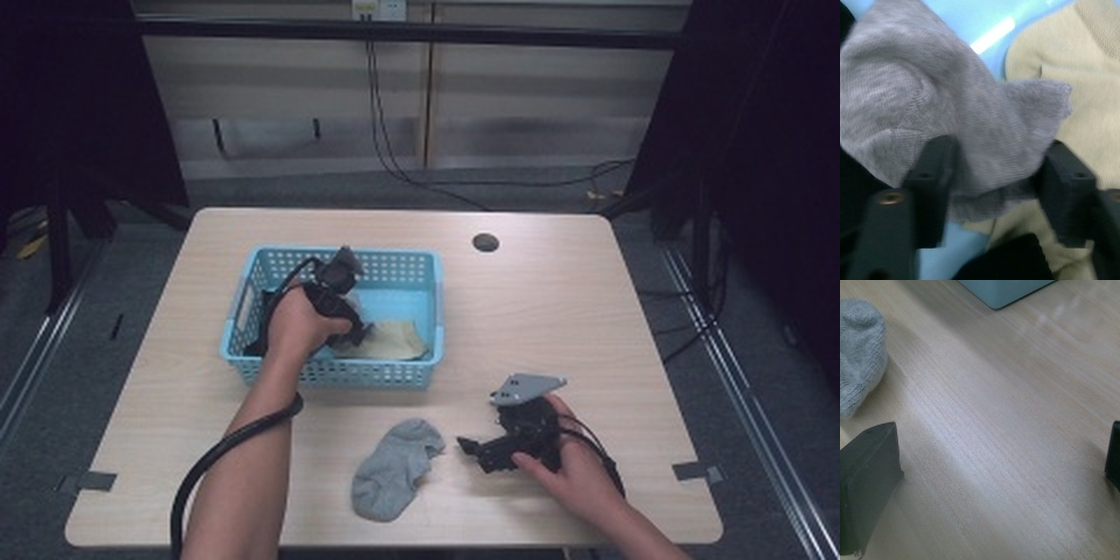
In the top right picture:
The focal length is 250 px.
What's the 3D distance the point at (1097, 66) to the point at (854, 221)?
approx 135 millimetres

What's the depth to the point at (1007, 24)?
Estimated at 123 millimetres.

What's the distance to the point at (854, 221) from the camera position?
About 104 millimetres from the camera.

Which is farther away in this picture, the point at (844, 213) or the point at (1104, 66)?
The farther one is the point at (1104, 66).

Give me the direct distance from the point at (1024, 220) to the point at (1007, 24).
Around 95 millimetres, point to point.

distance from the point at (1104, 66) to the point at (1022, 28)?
roughly 45 millimetres

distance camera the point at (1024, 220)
About 121 millimetres from the camera.

